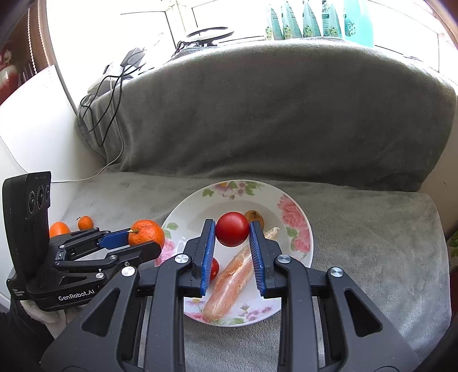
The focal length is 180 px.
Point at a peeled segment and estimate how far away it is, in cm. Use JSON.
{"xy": [229, 282], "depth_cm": 13.7}
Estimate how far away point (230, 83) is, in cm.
19.9
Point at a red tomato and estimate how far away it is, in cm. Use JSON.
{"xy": [232, 229], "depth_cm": 11.4}
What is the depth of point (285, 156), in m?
0.250
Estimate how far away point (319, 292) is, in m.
0.062
